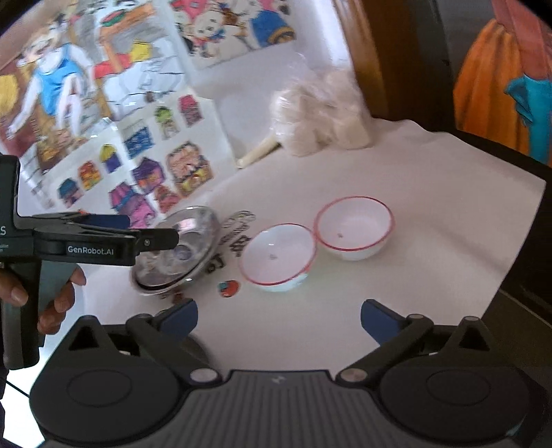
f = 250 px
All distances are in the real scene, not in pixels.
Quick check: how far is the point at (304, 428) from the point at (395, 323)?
7 cm.
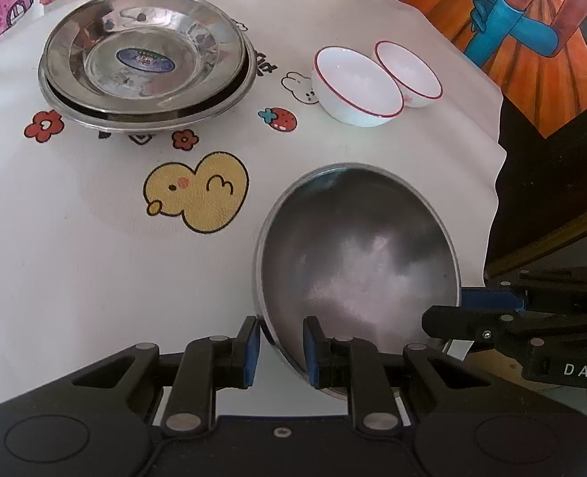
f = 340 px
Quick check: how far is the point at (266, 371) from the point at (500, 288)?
16 cm.
